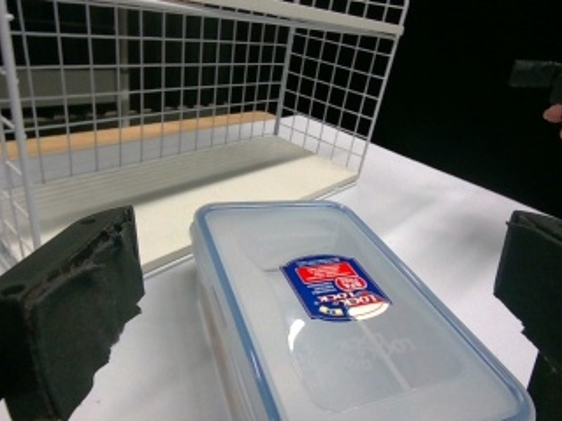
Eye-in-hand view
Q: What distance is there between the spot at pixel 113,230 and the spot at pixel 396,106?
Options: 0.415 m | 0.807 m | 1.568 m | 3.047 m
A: 0.807 m
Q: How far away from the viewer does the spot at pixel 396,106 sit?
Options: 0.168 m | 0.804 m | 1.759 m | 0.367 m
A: 0.804 m
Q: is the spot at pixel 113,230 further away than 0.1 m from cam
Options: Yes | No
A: No
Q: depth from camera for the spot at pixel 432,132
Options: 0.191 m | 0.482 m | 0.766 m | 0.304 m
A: 0.766 m
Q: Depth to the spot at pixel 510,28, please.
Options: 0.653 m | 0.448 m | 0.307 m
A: 0.653 m
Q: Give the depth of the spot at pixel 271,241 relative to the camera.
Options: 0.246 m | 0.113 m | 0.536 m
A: 0.246 m
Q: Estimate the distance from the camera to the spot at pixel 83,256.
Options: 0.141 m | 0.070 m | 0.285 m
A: 0.070 m
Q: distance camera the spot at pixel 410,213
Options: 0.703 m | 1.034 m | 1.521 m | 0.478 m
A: 0.478 m
